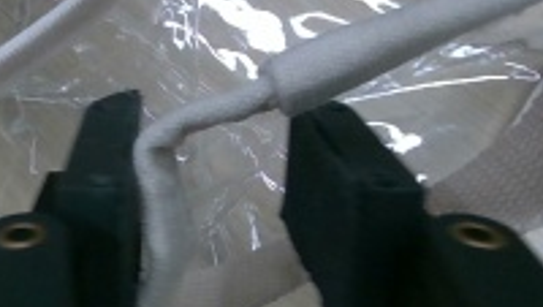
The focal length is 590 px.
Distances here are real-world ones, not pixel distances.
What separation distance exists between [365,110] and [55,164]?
134mm

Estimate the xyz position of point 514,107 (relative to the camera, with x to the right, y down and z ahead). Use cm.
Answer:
(9.6, -1.9, 25.7)

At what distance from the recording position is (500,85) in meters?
0.26

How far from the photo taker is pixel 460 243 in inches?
2.94

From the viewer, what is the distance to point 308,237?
0.311 ft

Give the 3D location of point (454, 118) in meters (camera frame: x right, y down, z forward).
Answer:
(0.072, -0.015, 0.255)

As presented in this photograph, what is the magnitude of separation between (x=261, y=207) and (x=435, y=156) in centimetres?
7.2

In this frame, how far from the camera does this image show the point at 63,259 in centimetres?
6.5

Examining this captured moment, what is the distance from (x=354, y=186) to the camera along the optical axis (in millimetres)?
79

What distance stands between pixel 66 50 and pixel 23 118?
38 mm

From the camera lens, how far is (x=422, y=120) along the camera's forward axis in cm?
25.4

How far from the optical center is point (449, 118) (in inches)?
10.04

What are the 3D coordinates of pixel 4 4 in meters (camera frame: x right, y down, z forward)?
(-0.132, -0.074, 0.270)

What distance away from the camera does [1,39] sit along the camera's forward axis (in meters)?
0.27

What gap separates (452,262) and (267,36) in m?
0.20

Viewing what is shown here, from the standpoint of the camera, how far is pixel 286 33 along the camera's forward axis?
0.870 ft
